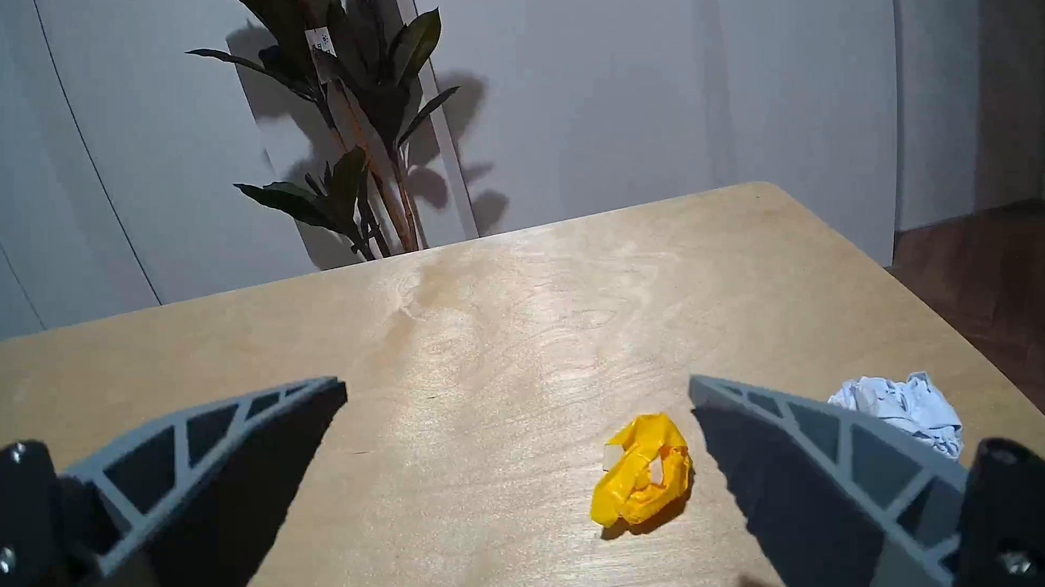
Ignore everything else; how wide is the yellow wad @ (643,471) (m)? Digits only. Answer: 0.045
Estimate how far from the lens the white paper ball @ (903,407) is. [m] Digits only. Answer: 0.186
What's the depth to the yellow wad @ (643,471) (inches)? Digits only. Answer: 7.5
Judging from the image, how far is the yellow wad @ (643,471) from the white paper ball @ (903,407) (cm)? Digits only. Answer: 10.7
